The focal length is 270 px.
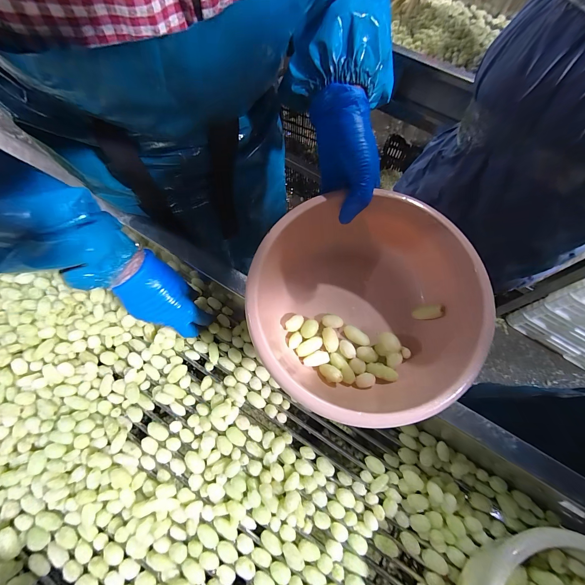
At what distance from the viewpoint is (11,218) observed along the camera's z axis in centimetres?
25.0

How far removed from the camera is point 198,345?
0.420 m

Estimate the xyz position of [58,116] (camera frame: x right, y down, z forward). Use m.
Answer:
(-0.249, -0.187, 0.285)

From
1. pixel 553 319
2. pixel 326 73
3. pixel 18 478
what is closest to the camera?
pixel 326 73

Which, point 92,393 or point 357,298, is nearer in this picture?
point 357,298

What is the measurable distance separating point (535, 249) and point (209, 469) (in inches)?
24.08

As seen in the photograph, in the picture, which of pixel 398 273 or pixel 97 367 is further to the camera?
pixel 97 367

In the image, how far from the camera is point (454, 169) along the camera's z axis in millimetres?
498

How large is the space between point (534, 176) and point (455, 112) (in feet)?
0.803

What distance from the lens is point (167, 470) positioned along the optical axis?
0.363 meters

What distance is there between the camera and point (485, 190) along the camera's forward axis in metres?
0.470

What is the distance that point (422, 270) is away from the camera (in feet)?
1.066

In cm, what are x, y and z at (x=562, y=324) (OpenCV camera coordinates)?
(94.5, 11.3, 93.9)

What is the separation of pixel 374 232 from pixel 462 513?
1.264 ft

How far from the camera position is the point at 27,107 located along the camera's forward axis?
286mm

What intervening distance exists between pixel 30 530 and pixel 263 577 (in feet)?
0.945

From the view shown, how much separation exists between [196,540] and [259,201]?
50.7 centimetres

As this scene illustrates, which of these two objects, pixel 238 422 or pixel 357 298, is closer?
pixel 357 298

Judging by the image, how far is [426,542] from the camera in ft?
1.123

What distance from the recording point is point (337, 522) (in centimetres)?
34.7

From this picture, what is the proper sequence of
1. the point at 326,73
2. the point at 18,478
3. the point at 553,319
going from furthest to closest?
the point at 553,319
the point at 18,478
the point at 326,73

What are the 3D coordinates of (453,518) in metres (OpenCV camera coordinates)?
(0.207, 0.290, 0.343)
